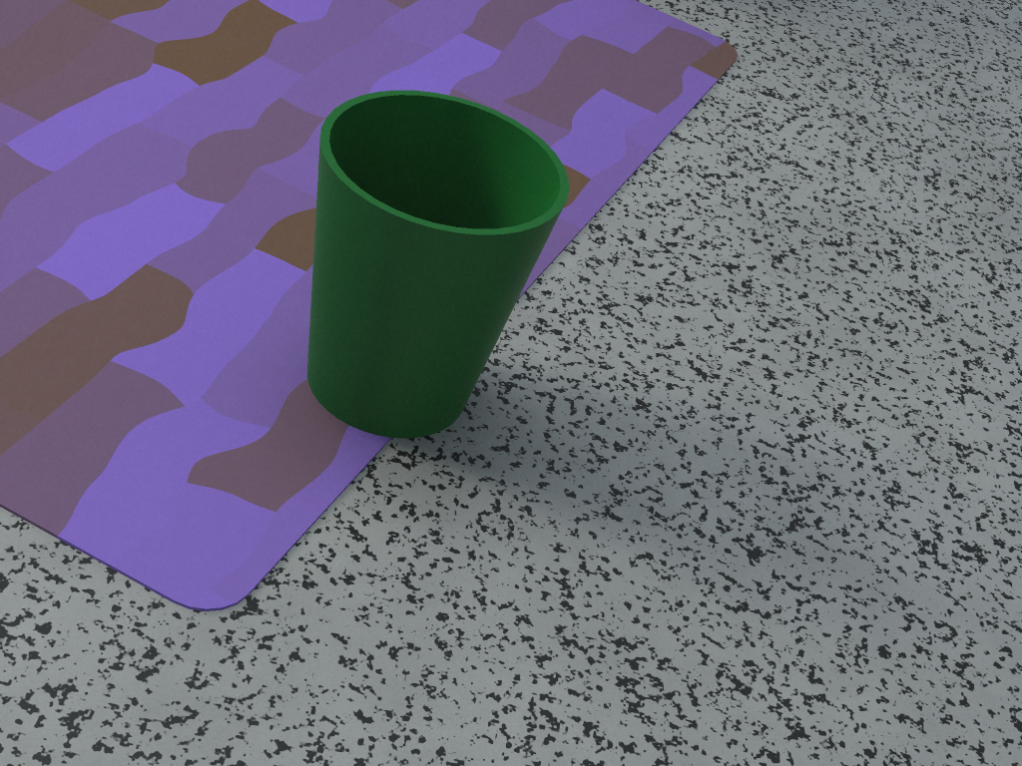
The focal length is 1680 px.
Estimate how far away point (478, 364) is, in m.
0.568
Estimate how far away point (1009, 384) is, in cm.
70.0
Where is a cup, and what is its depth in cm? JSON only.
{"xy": [410, 274], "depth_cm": 52.2}
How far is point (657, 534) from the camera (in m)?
0.574
